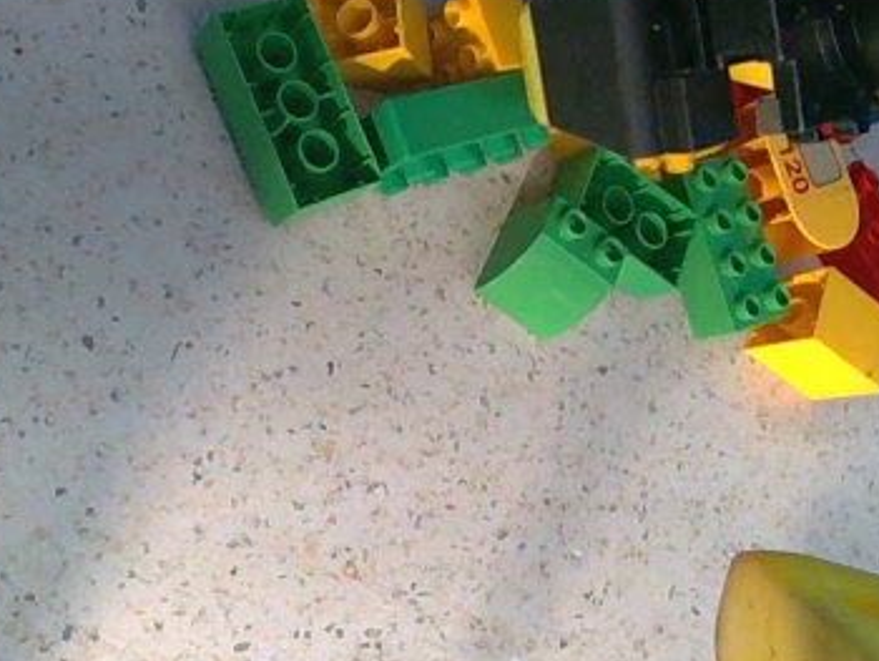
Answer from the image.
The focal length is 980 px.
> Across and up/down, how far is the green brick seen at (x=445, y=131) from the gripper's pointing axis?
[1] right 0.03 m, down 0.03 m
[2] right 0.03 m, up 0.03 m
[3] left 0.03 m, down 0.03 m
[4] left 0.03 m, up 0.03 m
[1] right 0.03 m, down 0.03 m
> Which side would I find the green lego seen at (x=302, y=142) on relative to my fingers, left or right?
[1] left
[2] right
[1] left
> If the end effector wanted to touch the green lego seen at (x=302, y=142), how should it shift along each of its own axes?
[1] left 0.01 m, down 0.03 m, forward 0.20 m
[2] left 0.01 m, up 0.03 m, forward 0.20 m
[1] left 0.01 m, down 0.03 m, forward 0.20 m
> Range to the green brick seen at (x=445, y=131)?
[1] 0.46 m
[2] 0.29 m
[2] 0.29 m
